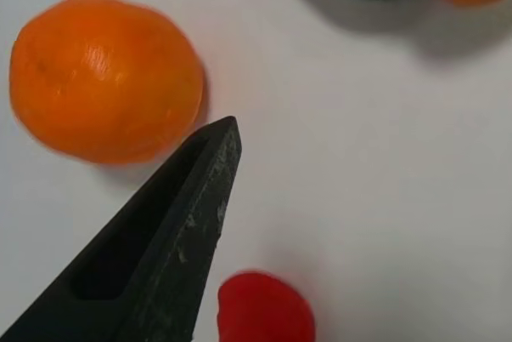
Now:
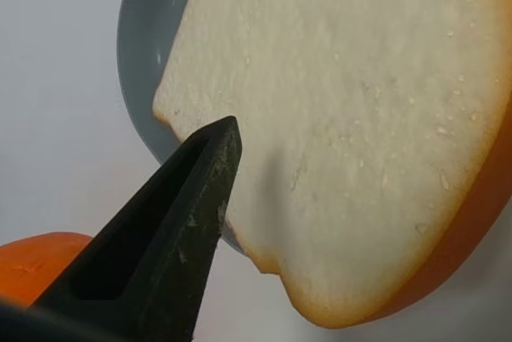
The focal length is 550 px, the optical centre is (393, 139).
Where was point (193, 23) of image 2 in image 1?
out of view
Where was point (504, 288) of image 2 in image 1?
out of view
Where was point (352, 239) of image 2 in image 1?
out of view
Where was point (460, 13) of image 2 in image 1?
out of view
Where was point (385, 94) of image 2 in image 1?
out of view
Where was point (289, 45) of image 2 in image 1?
out of view
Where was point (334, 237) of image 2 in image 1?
out of view
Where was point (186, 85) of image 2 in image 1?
out of view
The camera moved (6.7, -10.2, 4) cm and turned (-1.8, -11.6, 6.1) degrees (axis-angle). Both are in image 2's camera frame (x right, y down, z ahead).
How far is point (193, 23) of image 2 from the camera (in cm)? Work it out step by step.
Match in image 1: out of view, so can't triangulate
Depth by eye ≈ 18.5 cm
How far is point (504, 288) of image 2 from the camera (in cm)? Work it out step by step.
Match in image 1: out of view, so can't triangulate
Depth by eye ≈ 15.9 cm
